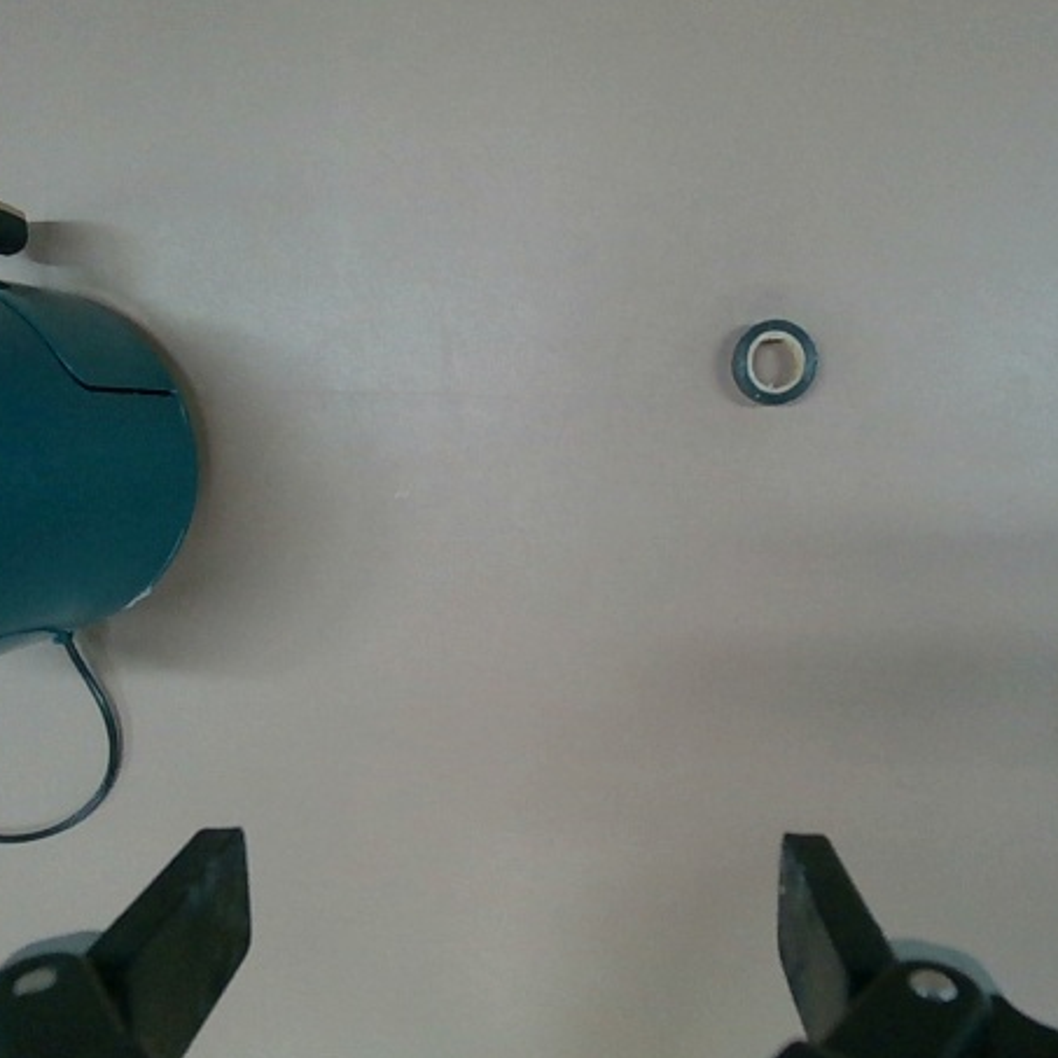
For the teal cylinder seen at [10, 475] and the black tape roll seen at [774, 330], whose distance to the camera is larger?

Of the teal cylinder seen at [10, 475] and the black tape roll seen at [774, 330], the one farther from the camera is the black tape roll.

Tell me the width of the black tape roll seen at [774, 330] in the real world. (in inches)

The width across the black tape roll seen at [774, 330] works out to 2.1 inches.

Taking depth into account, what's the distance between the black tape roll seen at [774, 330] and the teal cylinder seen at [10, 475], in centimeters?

A straight line from the black tape roll seen at [774, 330] to the teal cylinder seen at [10, 475] would be 42.7 centimeters long.

